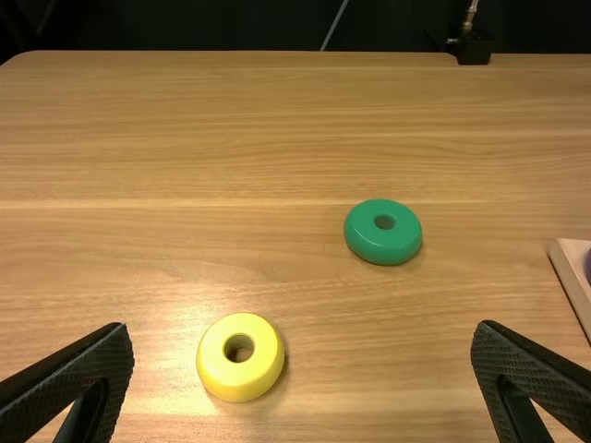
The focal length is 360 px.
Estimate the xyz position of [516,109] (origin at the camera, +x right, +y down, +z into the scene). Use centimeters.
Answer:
(26.6, -13.5, 43.7)

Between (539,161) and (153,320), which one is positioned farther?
(539,161)

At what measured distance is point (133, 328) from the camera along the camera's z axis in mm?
223

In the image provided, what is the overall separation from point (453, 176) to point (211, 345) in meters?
0.26

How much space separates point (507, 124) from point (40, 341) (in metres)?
0.48

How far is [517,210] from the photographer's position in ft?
1.00

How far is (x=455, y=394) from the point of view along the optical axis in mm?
197

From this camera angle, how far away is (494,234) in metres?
0.28

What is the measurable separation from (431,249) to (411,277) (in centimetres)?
3.3

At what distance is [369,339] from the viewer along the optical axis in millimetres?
220

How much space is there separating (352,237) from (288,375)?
0.344 ft

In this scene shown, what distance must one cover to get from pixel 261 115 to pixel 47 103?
0.26 meters

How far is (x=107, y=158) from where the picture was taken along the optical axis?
352 mm

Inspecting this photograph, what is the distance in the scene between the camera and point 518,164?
35.5 centimetres

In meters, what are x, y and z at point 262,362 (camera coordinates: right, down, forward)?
(-0.019, 0.075, 0.189)

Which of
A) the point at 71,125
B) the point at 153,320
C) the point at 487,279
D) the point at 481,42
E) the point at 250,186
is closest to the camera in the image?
the point at 153,320

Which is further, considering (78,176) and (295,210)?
(78,176)

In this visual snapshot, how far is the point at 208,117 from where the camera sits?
0.41 m

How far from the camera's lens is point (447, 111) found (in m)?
0.43

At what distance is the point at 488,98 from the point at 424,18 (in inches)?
8.09

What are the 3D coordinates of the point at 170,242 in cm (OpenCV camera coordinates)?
(-9.8, 1.7, 27.5)

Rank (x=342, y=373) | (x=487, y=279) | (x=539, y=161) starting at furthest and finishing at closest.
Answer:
1. (x=539, y=161)
2. (x=487, y=279)
3. (x=342, y=373)

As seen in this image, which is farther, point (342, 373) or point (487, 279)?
point (487, 279)
